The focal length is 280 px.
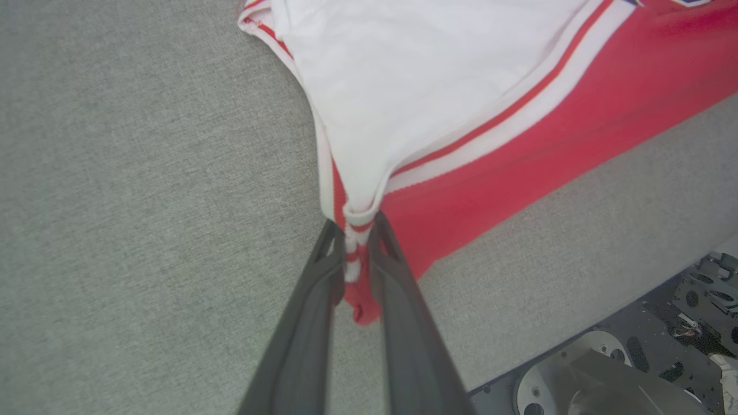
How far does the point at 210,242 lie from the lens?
0.144 m

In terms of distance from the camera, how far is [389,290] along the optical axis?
0.235ft

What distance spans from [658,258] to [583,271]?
0.209 ft

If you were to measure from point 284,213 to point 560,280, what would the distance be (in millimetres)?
172

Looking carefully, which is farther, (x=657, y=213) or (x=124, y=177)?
(x=657, y=213)

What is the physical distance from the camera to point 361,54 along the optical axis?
0.477 ft

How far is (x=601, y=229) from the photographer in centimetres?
17.4

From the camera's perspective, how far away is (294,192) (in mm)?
150

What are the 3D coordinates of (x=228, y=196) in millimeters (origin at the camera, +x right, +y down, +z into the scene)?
(-74, -1, 146)

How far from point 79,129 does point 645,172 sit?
0.342 meters

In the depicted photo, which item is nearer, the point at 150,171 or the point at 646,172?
the point at 150,171

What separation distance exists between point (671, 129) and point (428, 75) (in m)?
0.181

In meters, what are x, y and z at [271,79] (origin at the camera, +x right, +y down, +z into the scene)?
(-0.053, -0.065, 0.153)

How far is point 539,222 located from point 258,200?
0.535ft

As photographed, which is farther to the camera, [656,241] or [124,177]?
[656,241]

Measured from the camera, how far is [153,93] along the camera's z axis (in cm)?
14.7

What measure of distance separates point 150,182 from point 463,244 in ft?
0.568

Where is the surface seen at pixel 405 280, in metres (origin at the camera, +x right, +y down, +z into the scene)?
(0.010, 0.021, 0.073)

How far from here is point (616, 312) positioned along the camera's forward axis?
0.183m

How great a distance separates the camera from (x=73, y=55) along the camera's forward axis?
14.7 cm

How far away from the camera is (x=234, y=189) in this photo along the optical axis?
5.77 inches
